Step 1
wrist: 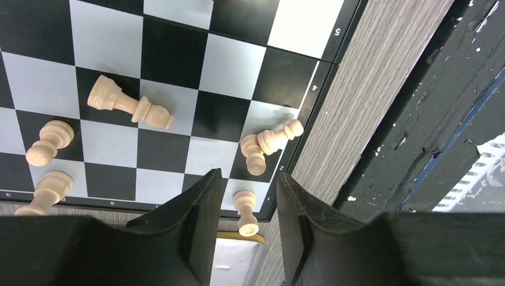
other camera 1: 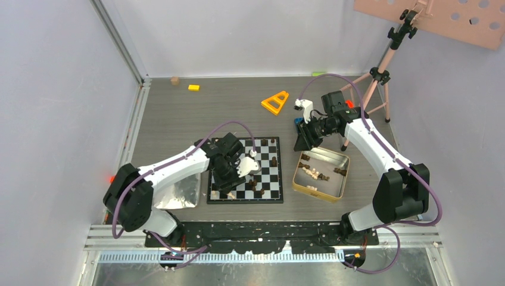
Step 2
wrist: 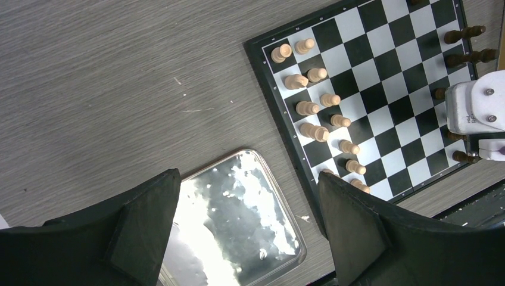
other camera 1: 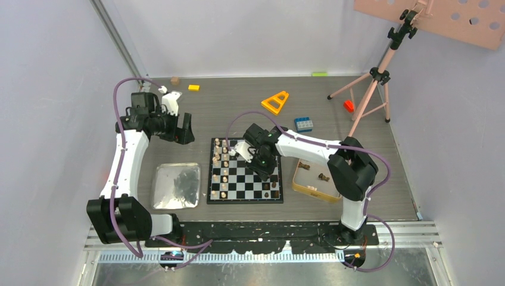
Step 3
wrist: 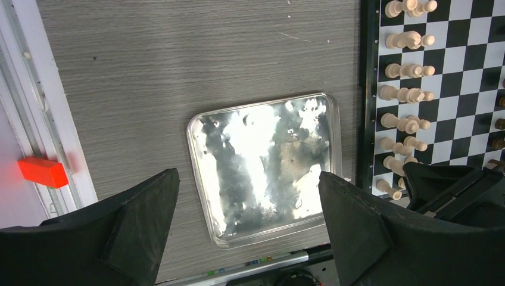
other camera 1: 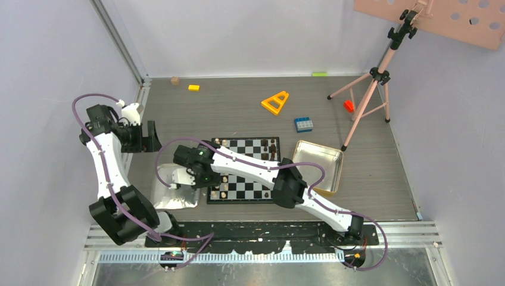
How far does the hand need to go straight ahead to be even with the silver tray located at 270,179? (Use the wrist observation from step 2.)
9.8 cm
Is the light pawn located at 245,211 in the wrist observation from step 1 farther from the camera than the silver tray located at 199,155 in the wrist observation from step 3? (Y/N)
N
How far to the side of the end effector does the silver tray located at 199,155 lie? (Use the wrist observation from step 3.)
left 5.9 cm
